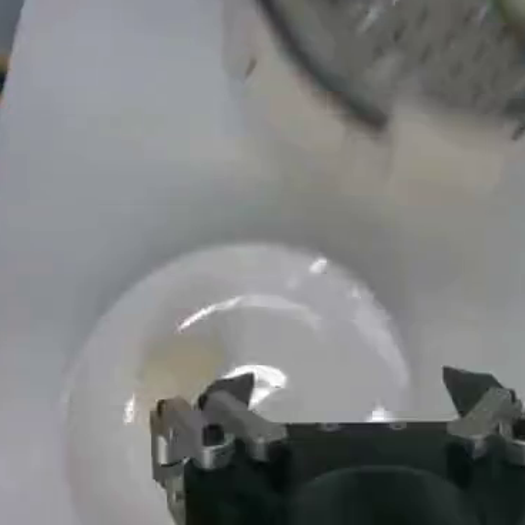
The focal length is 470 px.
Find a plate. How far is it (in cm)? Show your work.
Location: (120, 387)
Endpoints: (69, 438), (374, 296)
Size in pixels = sqrt((374 - 69)^2 + (438 - 296)^2) = 336 px
Actual size ≈ 28.5 cm
Depth = focal length * actual size / size in pixels = 470 * 28.5 / 336 = 39.9 cm
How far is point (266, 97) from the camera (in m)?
0.40
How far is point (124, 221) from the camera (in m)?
0.40
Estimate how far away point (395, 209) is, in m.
0.48
